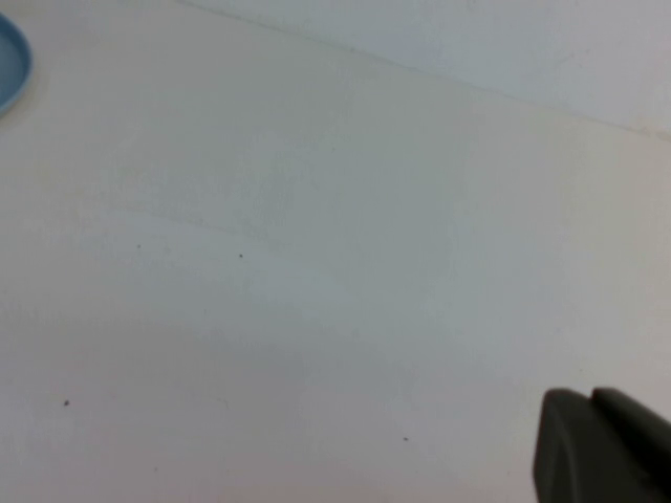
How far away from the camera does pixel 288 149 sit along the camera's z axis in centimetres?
42.8

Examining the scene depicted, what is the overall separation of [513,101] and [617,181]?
122 millimetres

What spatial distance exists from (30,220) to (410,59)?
1.238 ft

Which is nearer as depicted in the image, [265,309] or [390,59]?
[265,309]

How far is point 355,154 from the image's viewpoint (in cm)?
44.9

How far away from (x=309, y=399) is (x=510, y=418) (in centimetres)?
10.3

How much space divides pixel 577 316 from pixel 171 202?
251 millimetres

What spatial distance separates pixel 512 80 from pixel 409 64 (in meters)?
0.097

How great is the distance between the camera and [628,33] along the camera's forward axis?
1.834ft

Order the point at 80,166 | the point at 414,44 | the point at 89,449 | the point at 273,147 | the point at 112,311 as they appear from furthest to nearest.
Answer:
the point at 414,44, the point at 273,147, the point at 80,166, the point at 112,311, the point at 89,449

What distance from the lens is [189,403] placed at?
27.0cm

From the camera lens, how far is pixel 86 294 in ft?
0.967

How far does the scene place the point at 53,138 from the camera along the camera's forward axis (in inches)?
14.37

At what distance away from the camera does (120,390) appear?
0.265 meters

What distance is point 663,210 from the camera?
52.5cm

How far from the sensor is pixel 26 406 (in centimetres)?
24.8

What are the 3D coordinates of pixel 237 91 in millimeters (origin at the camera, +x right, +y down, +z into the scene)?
(-69, -125, 460)

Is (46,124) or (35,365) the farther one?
(46,124)

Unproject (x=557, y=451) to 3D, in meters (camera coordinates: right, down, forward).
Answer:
(0.036, 0.030, 0.104)

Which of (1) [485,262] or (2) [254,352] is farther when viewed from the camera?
(1) [485,262]

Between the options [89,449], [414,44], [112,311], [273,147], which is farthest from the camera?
[414,44]

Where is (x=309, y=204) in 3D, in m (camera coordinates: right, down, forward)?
(-0.015, -0.037, 0.392)

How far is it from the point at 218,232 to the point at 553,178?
0.952 ft
